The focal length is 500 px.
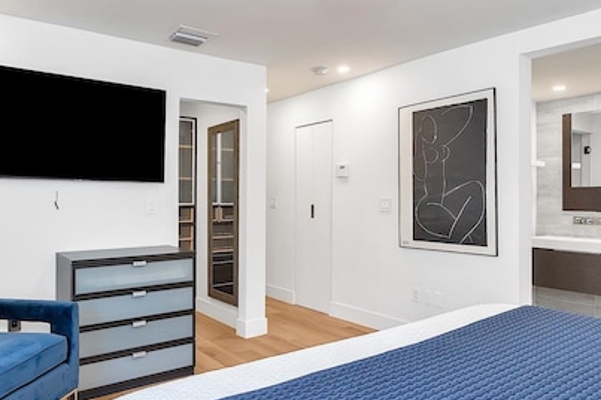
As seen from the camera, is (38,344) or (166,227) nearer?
(38,344)

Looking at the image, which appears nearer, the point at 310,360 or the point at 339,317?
the point at 310,360

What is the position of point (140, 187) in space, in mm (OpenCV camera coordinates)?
(-1213, -92, 3758)

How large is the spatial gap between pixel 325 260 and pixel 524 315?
130 inches

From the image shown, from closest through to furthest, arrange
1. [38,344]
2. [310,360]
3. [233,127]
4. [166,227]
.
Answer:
[310,360] < [38,344] < [166,227] < [233,127]

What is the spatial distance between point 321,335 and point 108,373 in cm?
209

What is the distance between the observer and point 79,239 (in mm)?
3447

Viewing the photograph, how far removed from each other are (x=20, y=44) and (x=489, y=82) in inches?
130

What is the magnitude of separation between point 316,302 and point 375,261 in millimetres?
1036

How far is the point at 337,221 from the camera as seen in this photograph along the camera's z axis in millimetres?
5232

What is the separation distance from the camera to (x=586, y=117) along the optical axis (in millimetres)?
5202

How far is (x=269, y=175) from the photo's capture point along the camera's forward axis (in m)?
6.32

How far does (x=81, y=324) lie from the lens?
9.46 feet

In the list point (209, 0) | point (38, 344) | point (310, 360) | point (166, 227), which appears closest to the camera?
point (310, 360)

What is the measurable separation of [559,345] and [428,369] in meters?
0.58

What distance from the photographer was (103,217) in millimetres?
3572

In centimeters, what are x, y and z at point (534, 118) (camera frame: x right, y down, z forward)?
(249, -85, 559)

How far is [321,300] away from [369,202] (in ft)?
4.22

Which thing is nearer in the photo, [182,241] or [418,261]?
[418,261]

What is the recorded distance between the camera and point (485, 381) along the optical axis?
1.38 metres

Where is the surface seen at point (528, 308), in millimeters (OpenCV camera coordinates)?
(1037, 498, 2313)

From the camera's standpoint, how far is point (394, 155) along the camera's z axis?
4623mm

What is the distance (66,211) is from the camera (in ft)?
11.2
